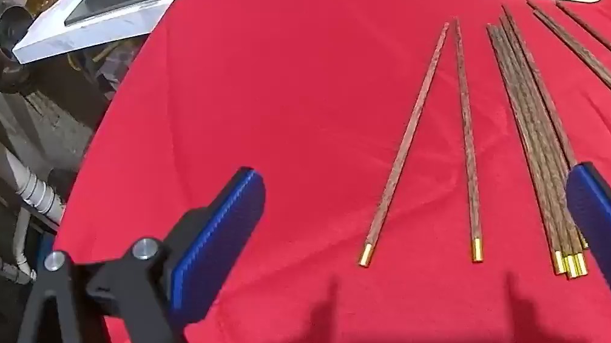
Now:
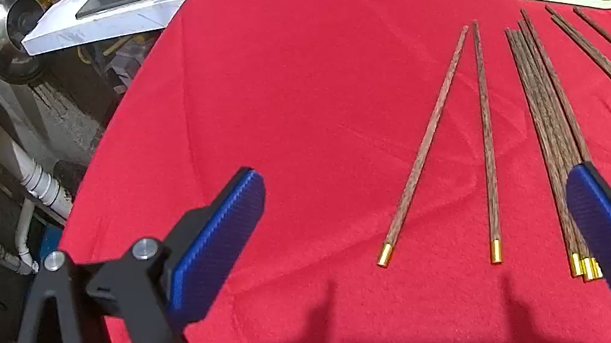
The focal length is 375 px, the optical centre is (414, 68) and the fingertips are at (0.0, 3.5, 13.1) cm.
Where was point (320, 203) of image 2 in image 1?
[301, 203]
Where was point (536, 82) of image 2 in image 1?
[517, 78]
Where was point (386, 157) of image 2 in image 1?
[366, 157]
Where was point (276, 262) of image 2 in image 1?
[257, 263]
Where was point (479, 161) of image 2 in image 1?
[459, 159]
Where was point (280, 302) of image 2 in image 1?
[263, 303]
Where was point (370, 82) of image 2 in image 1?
[350, 82]
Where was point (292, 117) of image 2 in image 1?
[273, 118]
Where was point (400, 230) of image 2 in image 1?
[380, 229]
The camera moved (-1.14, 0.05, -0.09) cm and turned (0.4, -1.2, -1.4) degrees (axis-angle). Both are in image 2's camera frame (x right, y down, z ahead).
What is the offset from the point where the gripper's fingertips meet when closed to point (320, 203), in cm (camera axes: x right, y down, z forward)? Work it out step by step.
In image 1: (301, 203)
Lens distortion: too large to triangulate
Depth ≈ 25.8 cm
Right of the camera ≈ -7.0 cm
Down from the camera ≈ 10.0 cm
From the fingertips = (right, down, depth) − fingertips = (-7.0, 10.0, 25.8) − (0.0, 3.5, 13.1) = (-7.0, 6.5, 12.7) cm
Would the fingertips close on that exact spot? no
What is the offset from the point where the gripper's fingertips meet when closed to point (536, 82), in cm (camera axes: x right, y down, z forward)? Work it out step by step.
In image 1: (517, 78)
Lens distortion: too large to triangulate
Depth ≈ 31.8 cm
Right of the camera ≈ 10.7 cm
Down from the camera ≈ 1.3 cm
From the fingertips = (right, down, depth) − fingertips = (10.7, 1.3, 31.8) − (0.0, 3.5, 13.1) = (10.7, -2.2, 18.7) cm
Would the fingertips close on that exact spot? no
